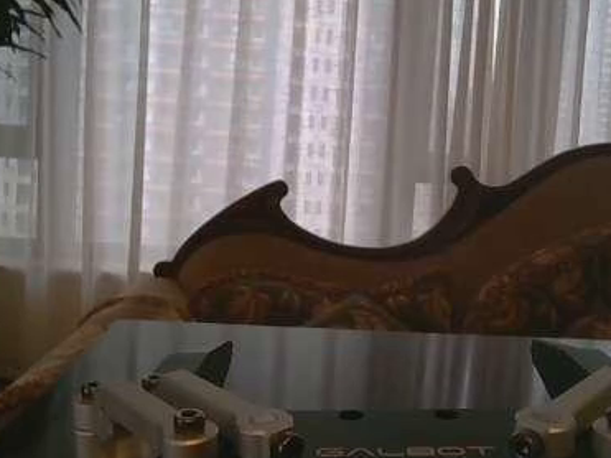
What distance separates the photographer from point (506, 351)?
0.64 metres

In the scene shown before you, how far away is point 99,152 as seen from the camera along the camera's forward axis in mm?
2478

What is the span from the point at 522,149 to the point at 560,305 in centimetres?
102.9

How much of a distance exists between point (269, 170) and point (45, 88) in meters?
0.88

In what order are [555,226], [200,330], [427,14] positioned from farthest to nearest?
[427,14] → [555,226] → [200,330]

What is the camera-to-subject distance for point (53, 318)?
255.5 cm

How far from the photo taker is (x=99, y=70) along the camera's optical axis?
8.019ft

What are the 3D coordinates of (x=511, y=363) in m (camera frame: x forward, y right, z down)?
(0.613, 0.197, 0.128)

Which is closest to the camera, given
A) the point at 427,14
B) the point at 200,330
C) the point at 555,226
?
the point at 200,330

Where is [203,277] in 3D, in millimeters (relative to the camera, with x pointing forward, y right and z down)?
(1859, -284, 135)

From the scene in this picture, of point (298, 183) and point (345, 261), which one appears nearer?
point (345, 261)

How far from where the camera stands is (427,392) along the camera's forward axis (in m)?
0.53

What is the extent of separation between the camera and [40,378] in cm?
113.2

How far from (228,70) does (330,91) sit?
1.290ft

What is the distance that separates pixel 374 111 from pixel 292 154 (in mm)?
359

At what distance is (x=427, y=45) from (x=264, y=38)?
2.059 ft

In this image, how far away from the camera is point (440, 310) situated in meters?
1.74

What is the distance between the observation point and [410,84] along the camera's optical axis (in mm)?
2486

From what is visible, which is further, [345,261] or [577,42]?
[577,42]

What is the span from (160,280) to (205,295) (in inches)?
9.30

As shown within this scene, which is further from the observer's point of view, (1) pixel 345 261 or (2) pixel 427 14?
(2) pixel 427 14

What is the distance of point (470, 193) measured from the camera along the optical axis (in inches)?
76.65

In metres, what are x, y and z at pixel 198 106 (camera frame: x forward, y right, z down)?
(2.467, -0.401, -0.464)
